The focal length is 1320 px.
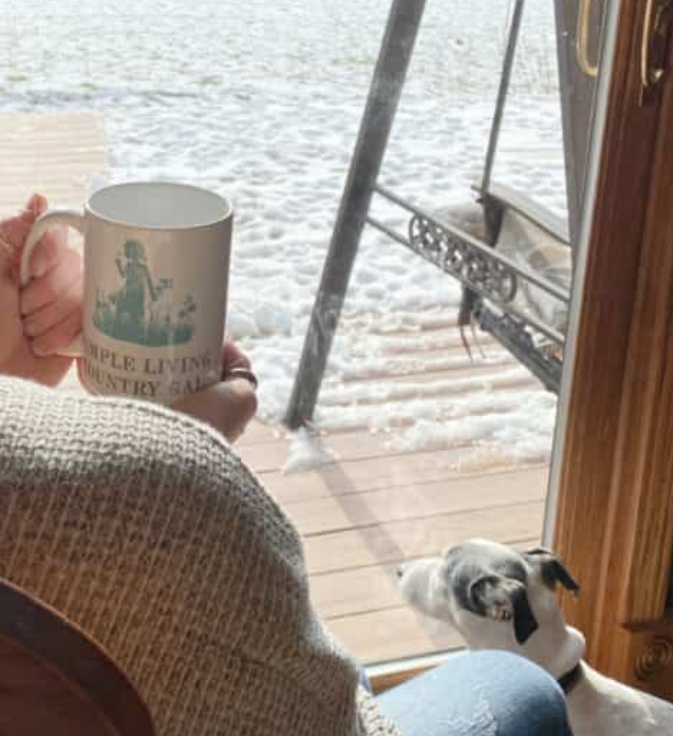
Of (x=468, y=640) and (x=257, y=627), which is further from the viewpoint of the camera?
(x=468, y=640)

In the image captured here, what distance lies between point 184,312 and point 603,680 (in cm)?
89

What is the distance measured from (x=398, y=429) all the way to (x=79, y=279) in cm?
93

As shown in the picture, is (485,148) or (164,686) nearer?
(164,686)

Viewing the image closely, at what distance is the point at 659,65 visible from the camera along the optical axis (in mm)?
1474

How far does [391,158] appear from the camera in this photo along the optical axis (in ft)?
5.36

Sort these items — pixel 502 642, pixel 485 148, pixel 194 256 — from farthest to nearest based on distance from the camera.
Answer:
pixel 485 148, pixel 502 642, pixel 194 256

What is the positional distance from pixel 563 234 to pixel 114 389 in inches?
38.8

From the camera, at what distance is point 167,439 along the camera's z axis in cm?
53

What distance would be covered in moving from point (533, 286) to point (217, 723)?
121 cm

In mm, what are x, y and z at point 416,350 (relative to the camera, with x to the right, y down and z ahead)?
(106, -23, 1767)

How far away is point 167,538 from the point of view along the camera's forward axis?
516mm

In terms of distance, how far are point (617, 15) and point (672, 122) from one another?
133 millimetres

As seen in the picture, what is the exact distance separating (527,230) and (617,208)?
0.17 meters

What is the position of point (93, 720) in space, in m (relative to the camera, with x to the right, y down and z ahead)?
(-0.07, 0.10, 0.38)

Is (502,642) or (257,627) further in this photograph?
(502,642)

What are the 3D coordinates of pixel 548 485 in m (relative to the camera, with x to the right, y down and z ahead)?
(0.28, 0.15, 1.77)

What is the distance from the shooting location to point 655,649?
5.73ft

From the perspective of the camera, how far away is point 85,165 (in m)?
1.43

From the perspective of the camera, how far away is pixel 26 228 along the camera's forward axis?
0.92 metres

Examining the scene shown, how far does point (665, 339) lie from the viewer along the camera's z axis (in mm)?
1586

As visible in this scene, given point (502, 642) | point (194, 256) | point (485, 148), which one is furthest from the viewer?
point (485, 148)

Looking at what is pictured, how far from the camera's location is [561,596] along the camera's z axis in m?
1.79
